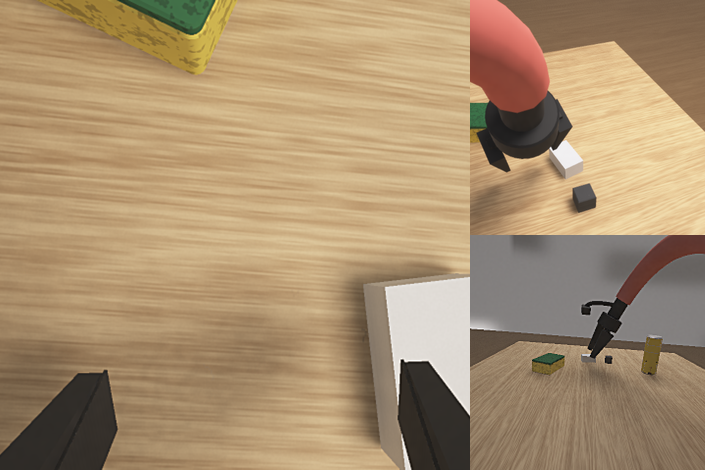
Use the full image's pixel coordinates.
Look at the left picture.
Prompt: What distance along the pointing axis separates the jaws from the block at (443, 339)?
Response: 3.0 centimetres

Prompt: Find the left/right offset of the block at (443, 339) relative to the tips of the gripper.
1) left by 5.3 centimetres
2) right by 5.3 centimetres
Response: 2

